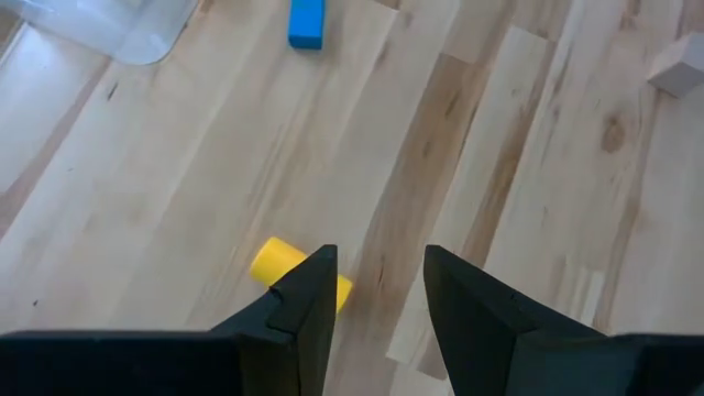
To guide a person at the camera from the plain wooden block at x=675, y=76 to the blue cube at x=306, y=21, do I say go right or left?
Left.
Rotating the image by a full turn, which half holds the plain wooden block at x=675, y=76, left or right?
Right.
